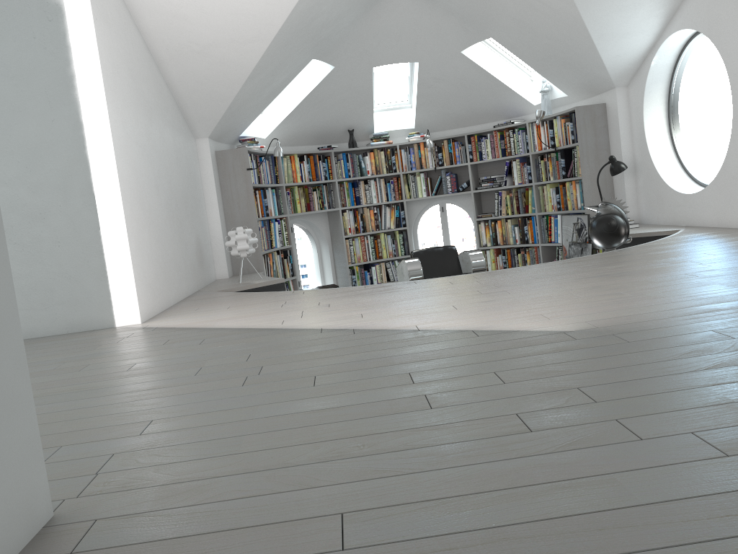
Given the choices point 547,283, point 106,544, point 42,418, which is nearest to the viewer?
point 106,544

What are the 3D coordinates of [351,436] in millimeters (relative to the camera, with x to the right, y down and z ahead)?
(-44, 449, 1606)

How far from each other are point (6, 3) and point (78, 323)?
80.0 inches

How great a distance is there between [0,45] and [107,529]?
372 cm

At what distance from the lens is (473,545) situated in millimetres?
1039

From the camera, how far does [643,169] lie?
6709 mm

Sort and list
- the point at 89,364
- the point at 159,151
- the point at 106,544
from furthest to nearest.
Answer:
the point at 159,151
the point at 89,364
the point at 106,544

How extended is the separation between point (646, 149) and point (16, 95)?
224 inches

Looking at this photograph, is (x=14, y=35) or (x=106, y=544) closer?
(x=106, y=544)

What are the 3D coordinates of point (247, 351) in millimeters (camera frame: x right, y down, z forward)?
(-535, 413, 2816)

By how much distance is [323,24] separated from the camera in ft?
20.0

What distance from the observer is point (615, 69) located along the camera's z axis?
21.2ft

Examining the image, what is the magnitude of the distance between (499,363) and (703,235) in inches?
146

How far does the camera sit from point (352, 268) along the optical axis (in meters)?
8.75

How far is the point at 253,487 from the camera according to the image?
137 cm

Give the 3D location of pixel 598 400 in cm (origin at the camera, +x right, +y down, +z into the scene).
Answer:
(59, 37, 164)

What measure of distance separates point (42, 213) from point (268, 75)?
9.36ft

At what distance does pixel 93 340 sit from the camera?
3.68 metres

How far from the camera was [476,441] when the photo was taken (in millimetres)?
1470

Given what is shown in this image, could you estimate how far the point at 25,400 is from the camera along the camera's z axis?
4.30ft

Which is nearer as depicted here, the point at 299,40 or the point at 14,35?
the point at 14,35

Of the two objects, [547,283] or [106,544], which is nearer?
[106,544]

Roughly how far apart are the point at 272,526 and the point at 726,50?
17.7 ft
